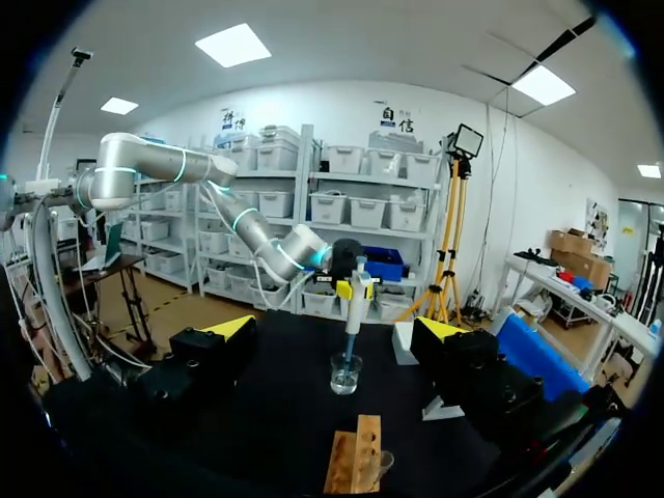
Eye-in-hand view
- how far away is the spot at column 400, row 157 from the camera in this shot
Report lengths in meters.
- 1.670 m
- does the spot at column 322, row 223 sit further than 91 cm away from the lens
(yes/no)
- Yes
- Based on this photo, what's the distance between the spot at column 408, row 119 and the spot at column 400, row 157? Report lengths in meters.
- 0.773 m
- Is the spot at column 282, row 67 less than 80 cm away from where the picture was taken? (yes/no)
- No
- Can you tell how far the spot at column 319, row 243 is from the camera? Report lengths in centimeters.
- 60.5 cm
